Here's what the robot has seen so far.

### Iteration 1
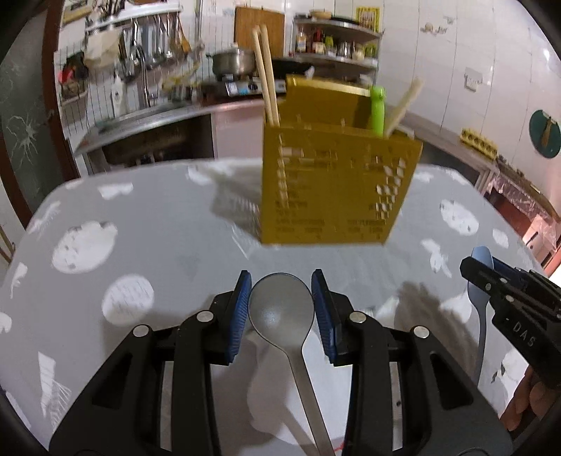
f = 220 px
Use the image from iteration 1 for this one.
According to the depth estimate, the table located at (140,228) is 23 centimeters from the camera.
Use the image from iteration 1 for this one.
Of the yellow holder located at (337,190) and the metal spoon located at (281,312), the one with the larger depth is the yellow holder.

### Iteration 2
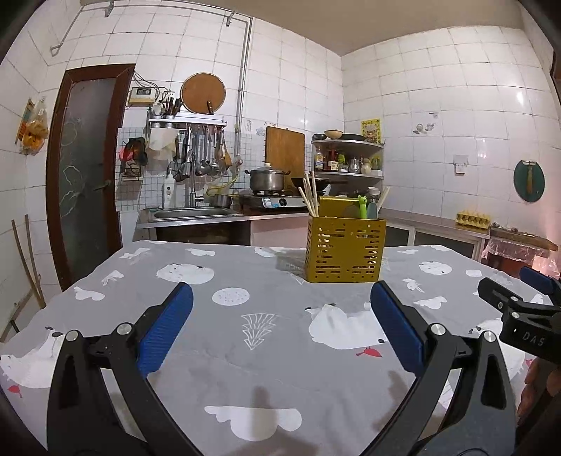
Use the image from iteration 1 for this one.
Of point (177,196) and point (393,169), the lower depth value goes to point (393,169).
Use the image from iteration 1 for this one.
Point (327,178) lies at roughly 19 centimeters from the camera.
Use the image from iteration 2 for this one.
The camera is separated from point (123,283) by 31 centimeters.
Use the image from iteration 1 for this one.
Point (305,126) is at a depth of 16 centimeters.
